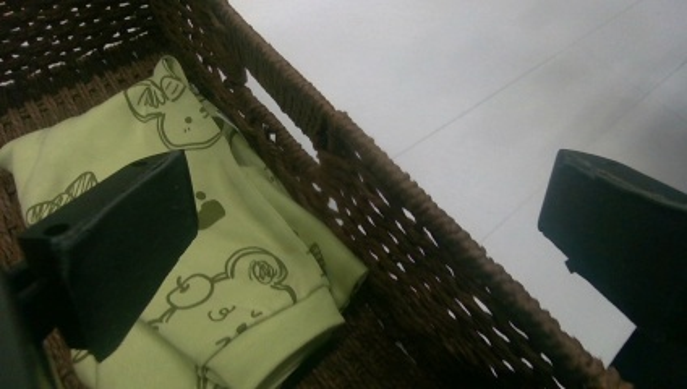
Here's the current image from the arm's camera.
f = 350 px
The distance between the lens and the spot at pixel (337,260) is 189 mm.
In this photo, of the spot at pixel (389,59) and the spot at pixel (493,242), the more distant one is the spot at pixel (389,59).
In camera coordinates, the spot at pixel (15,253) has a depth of 211 mm.
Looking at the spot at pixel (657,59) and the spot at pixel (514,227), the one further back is the spot at pixel (657,59).
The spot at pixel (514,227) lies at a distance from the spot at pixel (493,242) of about 24 mm.
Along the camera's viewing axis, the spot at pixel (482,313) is 132 mm out.
